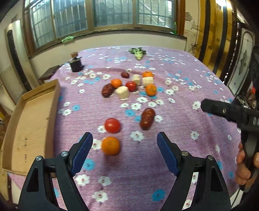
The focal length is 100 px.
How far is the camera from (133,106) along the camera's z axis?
0.243 meters

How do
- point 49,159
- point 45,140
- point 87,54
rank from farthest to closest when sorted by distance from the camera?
point 87,54 → point 45,140 → point 49,159

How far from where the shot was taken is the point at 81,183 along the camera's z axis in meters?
0.121

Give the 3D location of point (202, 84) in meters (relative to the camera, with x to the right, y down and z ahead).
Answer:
(0.324, -0.091, 0.312)

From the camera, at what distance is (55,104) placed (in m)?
0.223

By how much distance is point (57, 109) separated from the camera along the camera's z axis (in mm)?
246

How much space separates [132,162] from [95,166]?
0.213 feet

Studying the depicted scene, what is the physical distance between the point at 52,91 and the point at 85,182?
1.042 ft

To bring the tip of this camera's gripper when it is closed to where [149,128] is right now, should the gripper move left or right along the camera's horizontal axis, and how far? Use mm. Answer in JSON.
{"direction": "right", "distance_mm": 52}

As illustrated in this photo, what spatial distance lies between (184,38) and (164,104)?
4.862 ft

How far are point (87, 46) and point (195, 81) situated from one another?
139.4cm

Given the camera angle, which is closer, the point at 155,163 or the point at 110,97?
the point at 155,163

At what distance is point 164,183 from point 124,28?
150.7cm

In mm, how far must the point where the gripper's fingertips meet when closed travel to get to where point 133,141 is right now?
62

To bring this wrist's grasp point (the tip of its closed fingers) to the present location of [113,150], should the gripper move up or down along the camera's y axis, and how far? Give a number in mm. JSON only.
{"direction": "down", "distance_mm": 37}

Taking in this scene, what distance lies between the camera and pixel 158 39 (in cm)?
109.4

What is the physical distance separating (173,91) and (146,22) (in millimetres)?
1454

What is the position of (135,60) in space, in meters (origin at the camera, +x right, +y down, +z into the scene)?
(0.052, -0.225, 0.450)

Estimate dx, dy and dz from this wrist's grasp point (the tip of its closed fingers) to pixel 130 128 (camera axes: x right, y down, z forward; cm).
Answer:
(1.1, 0.9, 7.1)

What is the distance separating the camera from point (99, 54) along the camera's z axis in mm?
546

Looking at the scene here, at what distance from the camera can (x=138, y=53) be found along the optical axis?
45.8cm

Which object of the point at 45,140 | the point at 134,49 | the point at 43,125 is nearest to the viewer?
the point at 45,140

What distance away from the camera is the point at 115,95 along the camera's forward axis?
275 millimetres

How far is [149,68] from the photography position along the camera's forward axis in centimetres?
38.3

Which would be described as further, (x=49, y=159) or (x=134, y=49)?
(x=134, y=49)

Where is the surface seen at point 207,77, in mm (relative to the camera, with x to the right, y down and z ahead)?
(409, -142, 353)

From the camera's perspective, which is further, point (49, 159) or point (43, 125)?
point (43, 125)
